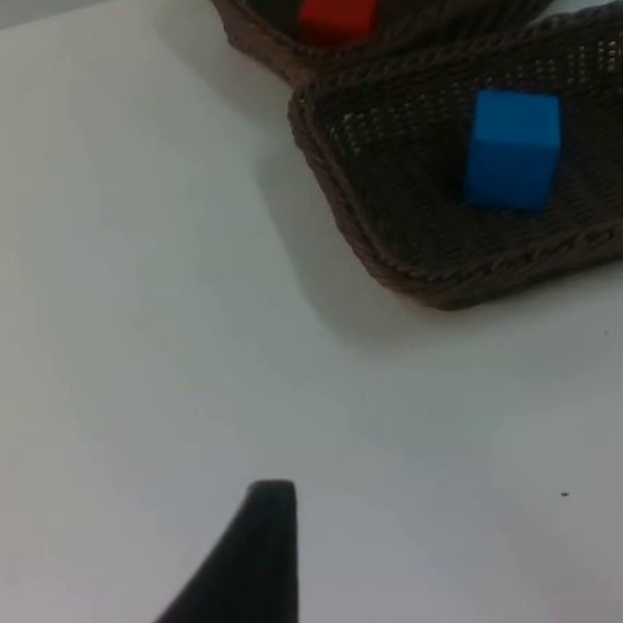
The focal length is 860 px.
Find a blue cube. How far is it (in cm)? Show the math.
Location: (515, 148)
Endpoints: (507, 209), (520, 93)
Size in pixels = √((520 - 507)² + (209 - 93)²) = 117 px
Real size ≈ 7.0 cm
Depth = focal length × real size / size in pixels = 860 × 7.0 / 117 = 51.5 cm
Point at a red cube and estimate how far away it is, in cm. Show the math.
Location: (339, 9)
Endpoints: (300, 7), (376, 16)
Size in pixels = √((376 - 300)² + (16 - 7)²) = 77 px
Real size ≈ 5.2 cm
Depth = focal length × real size / size in pixels = 860 × 5.2 / 77 = 58.1 cm
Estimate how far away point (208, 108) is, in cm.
63.8
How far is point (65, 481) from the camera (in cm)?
44.5
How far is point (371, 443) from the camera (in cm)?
45.2
